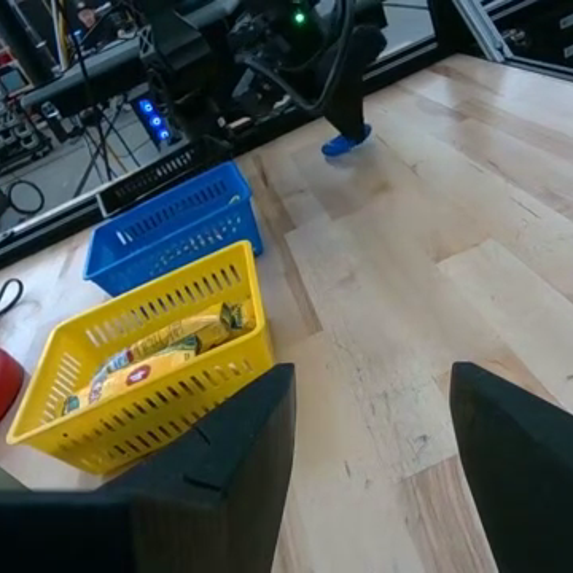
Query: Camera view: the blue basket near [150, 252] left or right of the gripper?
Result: Confirmed: left.
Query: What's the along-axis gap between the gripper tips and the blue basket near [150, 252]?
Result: About 30.4 cm.
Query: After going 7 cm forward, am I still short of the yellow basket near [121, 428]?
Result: Yes
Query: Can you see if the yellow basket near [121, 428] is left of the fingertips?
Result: Yes
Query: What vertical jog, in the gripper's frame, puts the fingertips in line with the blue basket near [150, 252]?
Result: The gripper should go 5.6 cm down.
